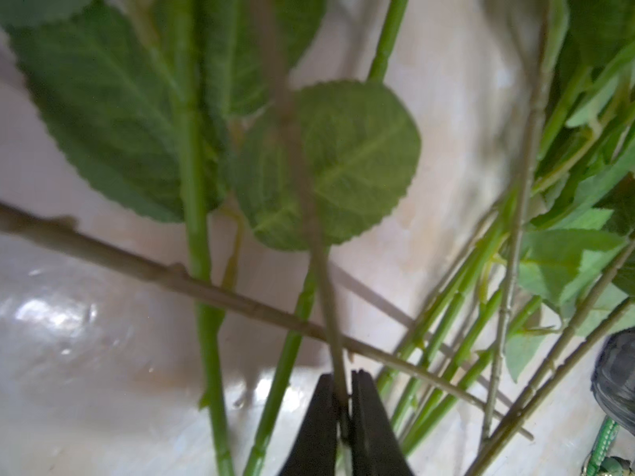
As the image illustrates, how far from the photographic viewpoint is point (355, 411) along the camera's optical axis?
75 millimetres

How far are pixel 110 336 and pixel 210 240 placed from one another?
0.034m

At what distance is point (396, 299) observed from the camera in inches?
4.40

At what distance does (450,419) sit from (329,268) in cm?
12.9

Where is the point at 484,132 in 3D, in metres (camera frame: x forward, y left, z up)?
(0.104, -0.070, 0.041)

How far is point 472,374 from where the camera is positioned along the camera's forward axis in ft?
0.462

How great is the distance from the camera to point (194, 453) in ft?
0.311

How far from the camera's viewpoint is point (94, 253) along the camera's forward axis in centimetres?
7.1

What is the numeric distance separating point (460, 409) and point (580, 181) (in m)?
0.132

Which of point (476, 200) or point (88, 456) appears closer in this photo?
point (88, 456)

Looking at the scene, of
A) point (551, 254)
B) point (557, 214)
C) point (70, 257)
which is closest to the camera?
point (70, 257)

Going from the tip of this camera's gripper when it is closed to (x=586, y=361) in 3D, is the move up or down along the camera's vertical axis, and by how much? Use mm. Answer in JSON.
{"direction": "down", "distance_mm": 53}

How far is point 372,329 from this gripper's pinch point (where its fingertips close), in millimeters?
25

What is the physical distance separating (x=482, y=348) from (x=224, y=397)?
135 millimetres

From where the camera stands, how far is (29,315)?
70 millimetres

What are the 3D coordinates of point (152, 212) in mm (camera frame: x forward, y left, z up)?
(70, 40, 6)

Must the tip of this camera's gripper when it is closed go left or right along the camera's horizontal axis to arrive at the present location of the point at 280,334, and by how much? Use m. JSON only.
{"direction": "left", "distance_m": 0.022}

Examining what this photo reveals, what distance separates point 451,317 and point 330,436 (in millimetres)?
79

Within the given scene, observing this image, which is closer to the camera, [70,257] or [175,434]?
[70,257]

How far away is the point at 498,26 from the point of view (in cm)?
9.3

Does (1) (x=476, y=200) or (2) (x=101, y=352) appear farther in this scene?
(1) (x=476, y=200)

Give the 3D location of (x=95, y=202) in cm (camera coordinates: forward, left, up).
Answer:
(6.8, 5.2, 0.8)

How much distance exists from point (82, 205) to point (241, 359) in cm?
5.9

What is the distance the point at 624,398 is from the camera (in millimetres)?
207

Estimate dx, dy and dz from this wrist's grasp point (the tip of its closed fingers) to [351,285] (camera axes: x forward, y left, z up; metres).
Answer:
(0.006, -0.004, 0.033)

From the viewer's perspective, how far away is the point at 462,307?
128 mm

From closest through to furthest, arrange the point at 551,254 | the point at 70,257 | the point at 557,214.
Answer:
1. the point at 70,257
2. the point at 551,254
3. the point at 557,214
